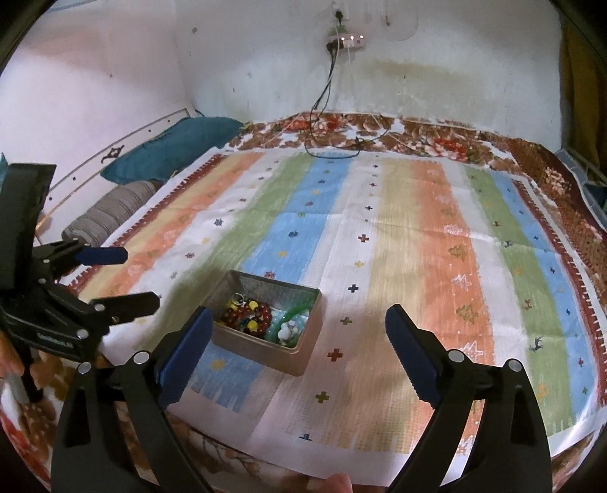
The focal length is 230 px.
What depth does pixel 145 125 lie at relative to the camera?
89.7 cm

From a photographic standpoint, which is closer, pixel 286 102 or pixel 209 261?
pixel 209 261

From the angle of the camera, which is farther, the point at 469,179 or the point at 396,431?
the point at 469,179

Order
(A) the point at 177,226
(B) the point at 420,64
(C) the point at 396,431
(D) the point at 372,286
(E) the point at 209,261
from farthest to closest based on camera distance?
(B) the point at 420,64 > (A) the point at 177,226 > (E) the point at 209,261 > (D) the point at 372,286 > (C) the point at 396,431

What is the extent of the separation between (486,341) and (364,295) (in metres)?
0.207

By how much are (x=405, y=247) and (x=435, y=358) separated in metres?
0.362

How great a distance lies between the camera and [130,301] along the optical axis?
0.119 m

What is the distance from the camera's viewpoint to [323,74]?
33.65 inches

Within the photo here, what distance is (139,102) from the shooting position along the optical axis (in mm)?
819

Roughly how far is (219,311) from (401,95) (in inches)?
42.11

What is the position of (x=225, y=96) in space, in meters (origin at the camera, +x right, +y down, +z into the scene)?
(-0.439, -0.857, 1.066)

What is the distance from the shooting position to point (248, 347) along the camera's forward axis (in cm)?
24.9

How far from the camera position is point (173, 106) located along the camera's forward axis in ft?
3.377

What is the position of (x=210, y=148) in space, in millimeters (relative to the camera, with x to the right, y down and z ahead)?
(-423, -454, 941)

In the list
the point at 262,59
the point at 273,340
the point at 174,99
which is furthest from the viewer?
the point at 174,99

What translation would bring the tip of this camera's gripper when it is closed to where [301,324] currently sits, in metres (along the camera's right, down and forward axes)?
(-0.003, 0.070, 0.185)

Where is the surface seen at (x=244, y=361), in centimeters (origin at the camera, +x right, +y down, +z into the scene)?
(-7.6, 14.9, 27.3)

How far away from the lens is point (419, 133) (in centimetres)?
78.5

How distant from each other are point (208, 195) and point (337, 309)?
538 millimetres

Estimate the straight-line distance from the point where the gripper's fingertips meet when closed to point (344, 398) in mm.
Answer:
169

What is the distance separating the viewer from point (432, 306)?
1.000ft

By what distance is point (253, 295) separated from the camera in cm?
34.0

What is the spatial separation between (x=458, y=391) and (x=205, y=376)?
0.294 meters

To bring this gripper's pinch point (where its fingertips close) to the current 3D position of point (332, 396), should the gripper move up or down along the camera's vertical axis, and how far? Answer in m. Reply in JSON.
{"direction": "down", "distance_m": 0.132}

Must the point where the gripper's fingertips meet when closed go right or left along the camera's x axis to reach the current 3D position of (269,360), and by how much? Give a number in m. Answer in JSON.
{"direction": "left", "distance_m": 0.040}

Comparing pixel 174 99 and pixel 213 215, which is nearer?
pixel 213 215

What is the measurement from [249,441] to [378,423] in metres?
0.141
